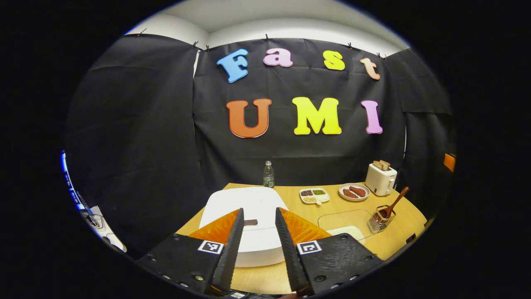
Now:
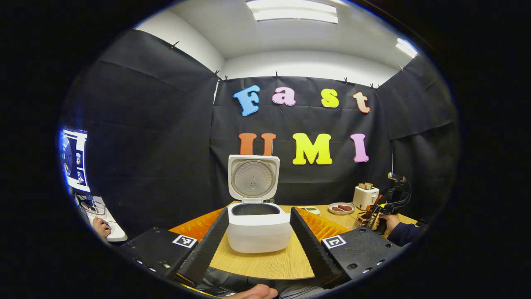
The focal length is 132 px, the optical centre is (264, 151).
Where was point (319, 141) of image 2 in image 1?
[324, 107]
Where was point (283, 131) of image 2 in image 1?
[280, 95]
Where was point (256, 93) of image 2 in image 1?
[244, 56]
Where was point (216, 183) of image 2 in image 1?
[207, 164]
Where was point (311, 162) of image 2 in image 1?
[316, 131]
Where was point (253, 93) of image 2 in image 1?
[240, 57]
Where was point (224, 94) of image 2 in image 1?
[205, 63]
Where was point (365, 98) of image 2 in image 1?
[373, 64]
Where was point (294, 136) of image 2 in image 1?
[294, 100]
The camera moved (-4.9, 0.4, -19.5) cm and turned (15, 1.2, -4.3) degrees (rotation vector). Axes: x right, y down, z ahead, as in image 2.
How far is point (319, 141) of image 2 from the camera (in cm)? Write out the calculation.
Match in image 1: (324, 107)
Lens distortion: too large to triangulate
Estimated depth ≈ 110.7 cm
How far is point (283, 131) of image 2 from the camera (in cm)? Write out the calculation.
Match in image 1: (280, 95)
Lens distortion: too large to triangulate
Estimated depth ≈ 116.5 cm
